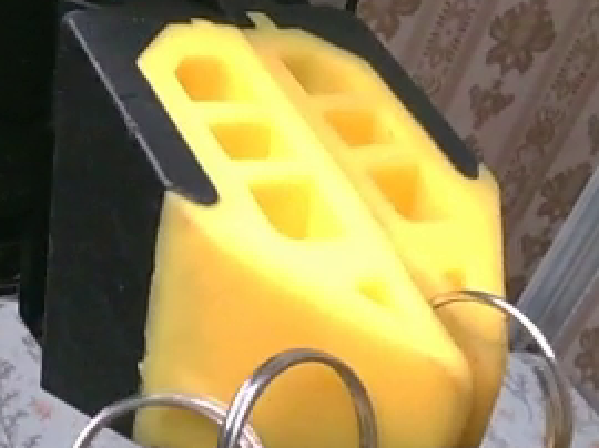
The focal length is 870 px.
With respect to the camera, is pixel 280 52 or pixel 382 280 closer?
pixel 382 280

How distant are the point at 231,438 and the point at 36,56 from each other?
69 millimetres

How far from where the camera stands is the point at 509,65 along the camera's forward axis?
32.23 inches

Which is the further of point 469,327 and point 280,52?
point 280,52

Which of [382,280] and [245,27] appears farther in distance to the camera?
[245,27]

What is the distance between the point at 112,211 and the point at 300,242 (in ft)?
0.082

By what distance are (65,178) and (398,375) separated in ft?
0.172

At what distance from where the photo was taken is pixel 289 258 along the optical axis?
9.4 cm

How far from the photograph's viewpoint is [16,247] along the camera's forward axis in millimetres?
148

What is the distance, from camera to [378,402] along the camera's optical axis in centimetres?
9.4

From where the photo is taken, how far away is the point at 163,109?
105 mm

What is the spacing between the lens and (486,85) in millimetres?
822

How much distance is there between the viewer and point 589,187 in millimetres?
922

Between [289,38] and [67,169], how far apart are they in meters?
0.038

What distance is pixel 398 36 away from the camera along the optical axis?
0.765m

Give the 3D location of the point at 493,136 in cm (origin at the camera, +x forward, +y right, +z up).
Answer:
(85.6, 18.0, 8.1)

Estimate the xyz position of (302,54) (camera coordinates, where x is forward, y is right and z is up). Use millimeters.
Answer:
(127, 0, 24)

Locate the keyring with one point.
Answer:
(557, 438)
